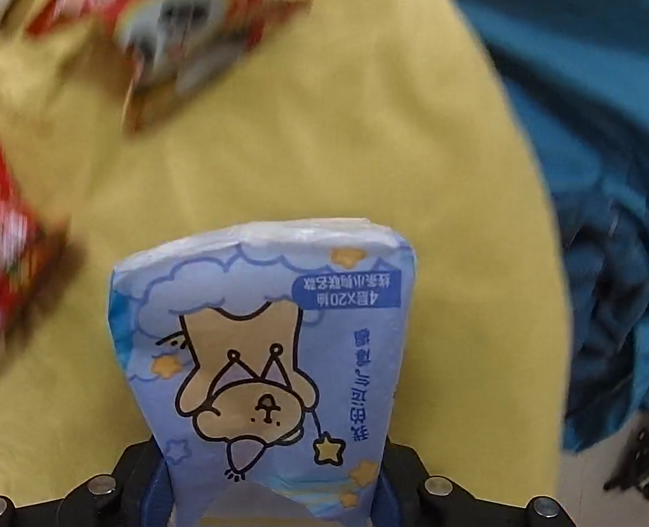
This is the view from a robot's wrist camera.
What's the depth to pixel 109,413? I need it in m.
0.119
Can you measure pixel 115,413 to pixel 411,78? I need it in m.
0.167
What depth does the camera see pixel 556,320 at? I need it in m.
0.132
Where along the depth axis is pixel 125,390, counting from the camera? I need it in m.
0.120
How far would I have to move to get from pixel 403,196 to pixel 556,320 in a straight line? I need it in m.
0.081
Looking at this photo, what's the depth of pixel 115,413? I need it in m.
0.119
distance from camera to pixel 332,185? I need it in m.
0.125
